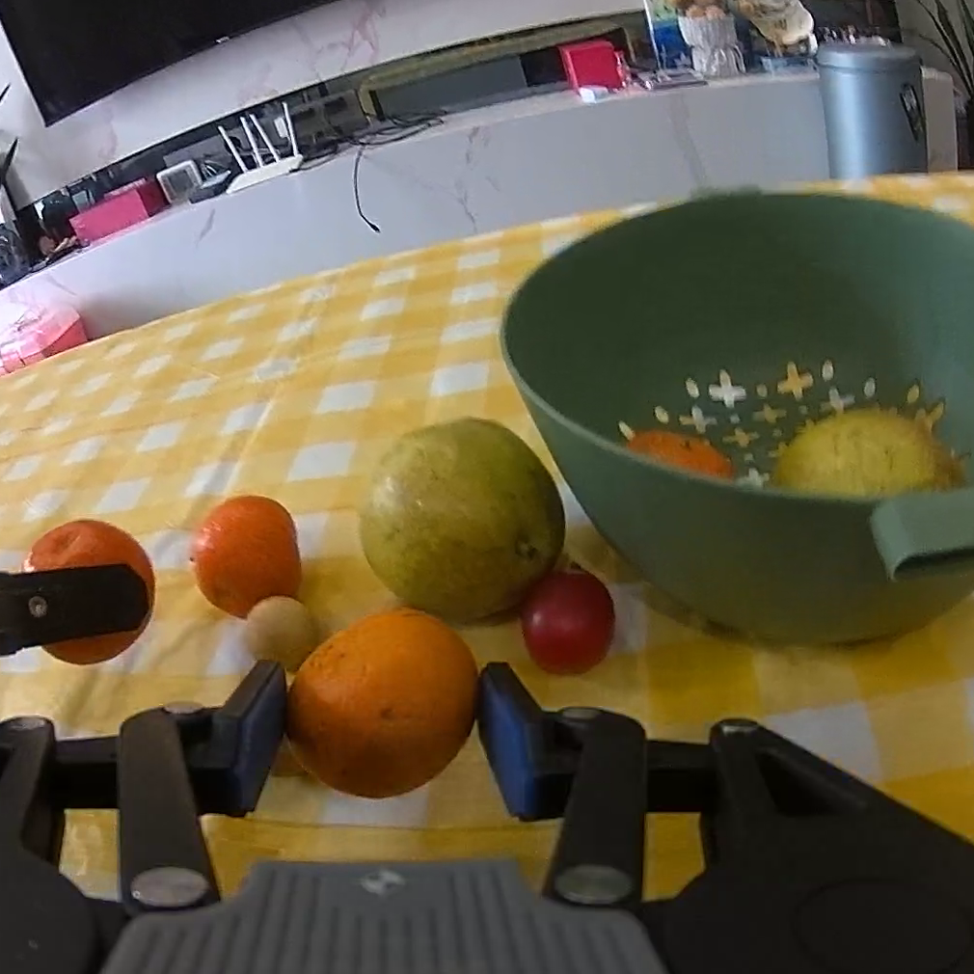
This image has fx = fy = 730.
Does the small brown fruit located at column 282, row 629 or the green strainer bowl sit farther from the camera? the small brown fruit
Does the yellow fruit located at column 861, row 456 or the big green-yellow fruit located at column 459, row 517 sit farther from the camera? the big green-yellow fruit
With the gripper opened to 3.9 centimetres, will the red round fruit located at column 567, row 620 fit between the fingers? Return a boolean. true
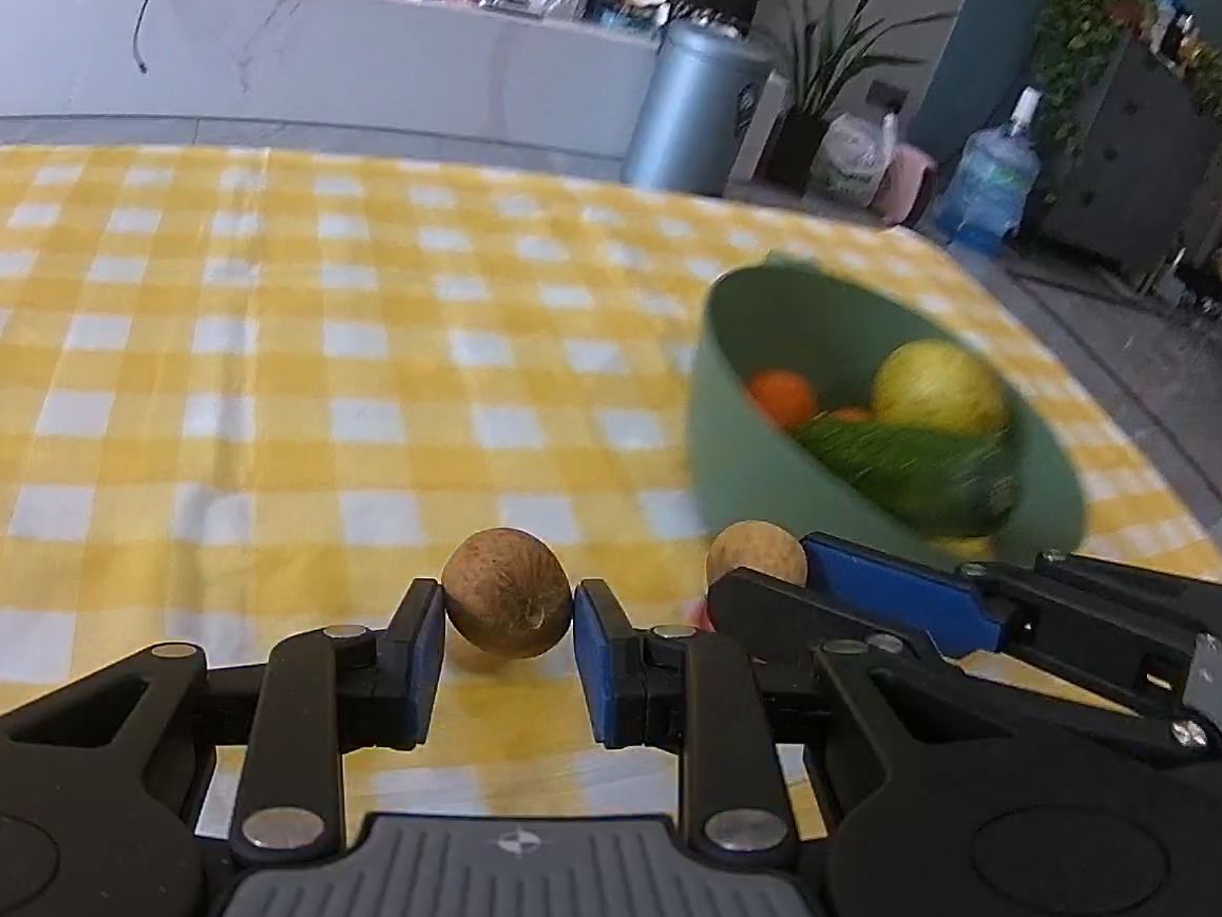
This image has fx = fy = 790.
Does the brown round fruit or the cucumber sit farther from the camera? the cucumber
With the gripper opened to 6.2 centimetres, will the brown round fruit fit between the fingers? Return a boolean. true
